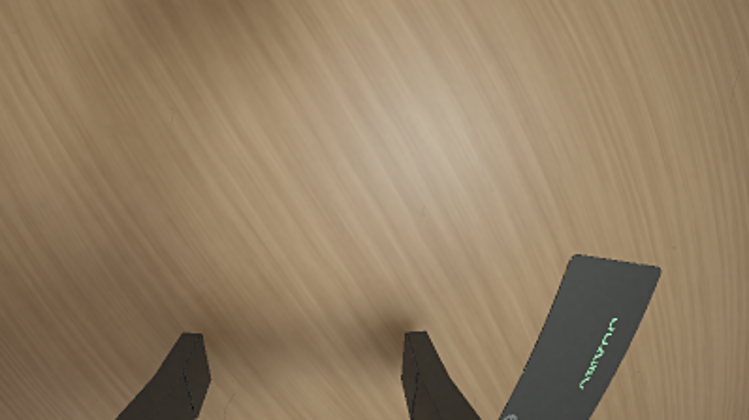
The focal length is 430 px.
Question: How far off is the card from whoever took this picture?
Answer: About 14.7 cm from the camera.

Question: Is the spot at (253, 162) less than 10 cm from the gripper's fingertips?
Answer: Yes

Question: fingers -> the spot at (486, 274): lateral, vertical, depth?
Answer: The move is 6.5 cm right, 2.9 cm up and 0.8 cm forward.

Question: What's the vertical misalignment between the gripper heading and the card, seen in the wrist cam?
Answer: A correction of 0.6 cm down.

Question: My fingers vs the card: how far apart, left to right?
Answer: Looks like 11.4 cm right.

